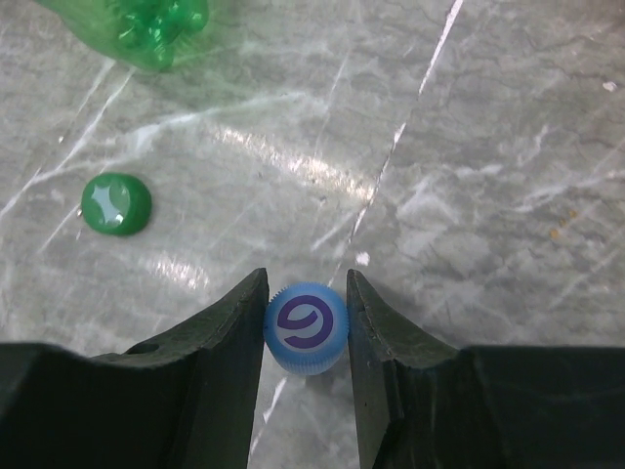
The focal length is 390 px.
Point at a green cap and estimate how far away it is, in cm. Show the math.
Position in the image: (115, 204)
Edges: (81, 204), (150, 204)
Size in pixels = 150 − 81 = 69 px
Physical size ≈ 3.1 cm
Depth = focal length × physical size ÷ size in pixels = 390 × 3.1 ÷ 69 = 17.5 cm
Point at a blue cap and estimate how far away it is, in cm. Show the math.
Position in the image: (307, 322)
Edges: (306, 283), (306, 374)
Size in pixels = 374 − 283 = 91 px
Physical size ≈ 3.0 cm
Depth = focal length × physical size ÷ size in pixels = 390 × 3.0 ÷ 91 = 12.9 cm
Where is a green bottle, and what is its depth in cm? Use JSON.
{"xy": [150, 34], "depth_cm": 16.2}
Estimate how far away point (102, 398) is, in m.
0.04
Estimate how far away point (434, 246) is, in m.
0.16
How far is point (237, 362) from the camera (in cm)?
9.7
